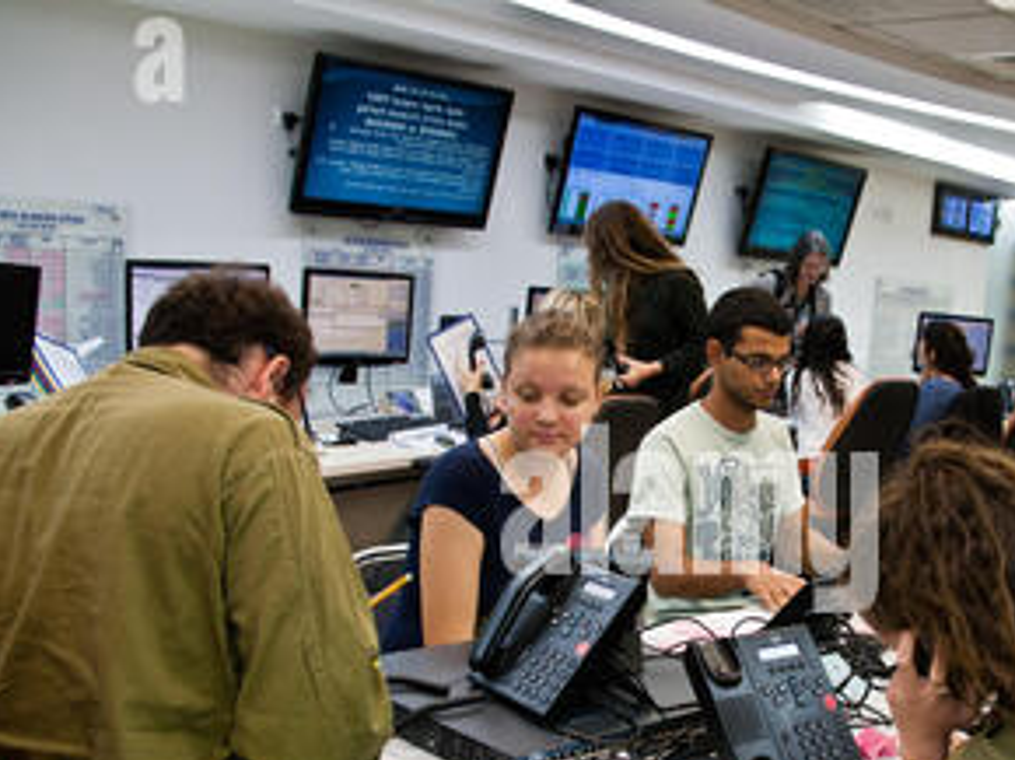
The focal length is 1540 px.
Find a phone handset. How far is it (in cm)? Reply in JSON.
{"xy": [516, 614], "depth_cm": 209.8}
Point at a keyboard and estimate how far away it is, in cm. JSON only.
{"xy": [379, 429], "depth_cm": 494.9}
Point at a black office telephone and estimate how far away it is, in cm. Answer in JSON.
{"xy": [775, 716], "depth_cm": 197.6}
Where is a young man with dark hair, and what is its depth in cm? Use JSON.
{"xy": [187, 674], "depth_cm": 175.9}
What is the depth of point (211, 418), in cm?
177.2
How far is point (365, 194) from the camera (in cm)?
529.0
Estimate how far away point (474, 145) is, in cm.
563.1
